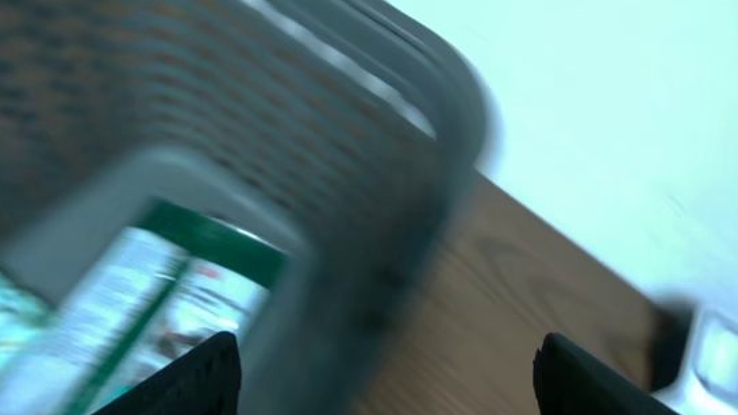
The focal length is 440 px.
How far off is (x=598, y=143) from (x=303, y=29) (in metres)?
0.367

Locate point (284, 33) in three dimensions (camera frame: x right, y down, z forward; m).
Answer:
(-0.059, -0.122, 0.307)

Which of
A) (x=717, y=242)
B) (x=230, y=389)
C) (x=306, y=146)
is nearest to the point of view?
(x=230, y=389)

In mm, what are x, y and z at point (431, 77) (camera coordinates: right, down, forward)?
(38, -79, 265)

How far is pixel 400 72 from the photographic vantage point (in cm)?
27.6

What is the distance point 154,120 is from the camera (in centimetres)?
42.1

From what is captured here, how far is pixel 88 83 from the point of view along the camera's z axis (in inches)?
13.57

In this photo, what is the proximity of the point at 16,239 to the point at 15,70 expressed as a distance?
0.144 m

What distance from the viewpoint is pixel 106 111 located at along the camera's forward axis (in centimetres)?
37.4

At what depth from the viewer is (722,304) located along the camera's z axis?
1.750 feet

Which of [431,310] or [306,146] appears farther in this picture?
[431,310]

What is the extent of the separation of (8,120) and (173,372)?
12.76 inches

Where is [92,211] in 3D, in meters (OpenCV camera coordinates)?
(-0.247, 0.003, 0.399)

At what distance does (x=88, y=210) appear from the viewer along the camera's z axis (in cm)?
39.8

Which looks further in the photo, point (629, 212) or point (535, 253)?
point (535, 253)

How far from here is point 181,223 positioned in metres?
0.416

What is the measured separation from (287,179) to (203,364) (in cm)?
34.8

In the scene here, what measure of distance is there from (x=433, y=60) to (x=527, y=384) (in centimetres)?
38.5

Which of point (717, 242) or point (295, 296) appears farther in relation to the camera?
point (717, 242)

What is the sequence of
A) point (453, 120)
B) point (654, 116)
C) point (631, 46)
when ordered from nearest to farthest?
point (453, 120) < point (631, 46) < point (654, 116)

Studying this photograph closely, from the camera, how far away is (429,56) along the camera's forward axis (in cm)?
25.9

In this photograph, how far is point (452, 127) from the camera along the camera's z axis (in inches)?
10.52

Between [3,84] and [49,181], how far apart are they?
0.307ft
